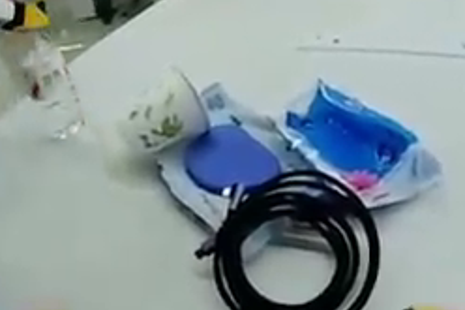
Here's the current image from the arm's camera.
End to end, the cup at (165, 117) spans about 3.4 in.
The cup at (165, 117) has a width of 2.2 in.
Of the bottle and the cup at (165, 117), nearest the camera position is the cup.
